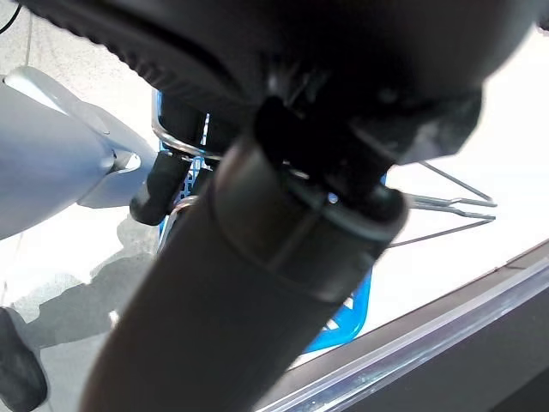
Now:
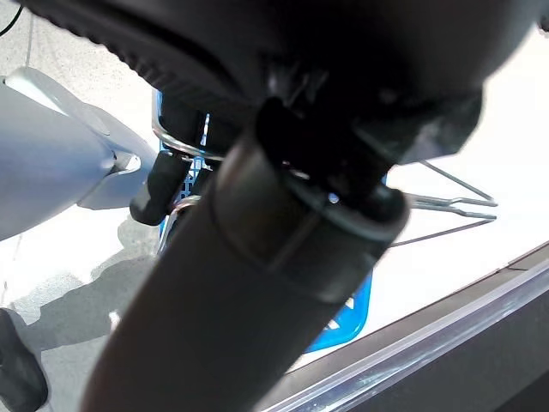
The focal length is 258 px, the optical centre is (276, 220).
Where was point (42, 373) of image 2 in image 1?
[41, 371]
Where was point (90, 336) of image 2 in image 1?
[89, 333]
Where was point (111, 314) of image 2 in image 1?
[110, 313]
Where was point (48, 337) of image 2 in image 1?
[47, 335]
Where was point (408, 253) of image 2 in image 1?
[407, 253]
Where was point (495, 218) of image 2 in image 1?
[494, 218]
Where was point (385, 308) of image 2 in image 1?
[384, 308]
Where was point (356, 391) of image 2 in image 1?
[355, 389]
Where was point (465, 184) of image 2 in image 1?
[464, 185]
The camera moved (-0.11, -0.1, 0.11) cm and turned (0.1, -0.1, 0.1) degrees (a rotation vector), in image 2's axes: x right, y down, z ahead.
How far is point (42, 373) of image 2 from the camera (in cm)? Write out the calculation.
In image 1: (41, 371)
Lens distortion: small
Corrected for the turn = (41, 371) rotated by (-0.1, 0.1, -0.1) degrees = (42, 372)
Parallax in y = 372 - 373 = -1 px, too small to triangulate
Estimated depth ≈ 42.6 cm
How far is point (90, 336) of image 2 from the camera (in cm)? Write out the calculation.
In image 1: (89, 333)
Lens distortion: small
Corrected for the turn = (89, 333) rotated by (-0.1, 0.1, -0.1) degrees = (90, 334)
Parallax in y = 334 - 336 = -2 px, too small to triangulate
Estimated depth ≈ 43.6 cm
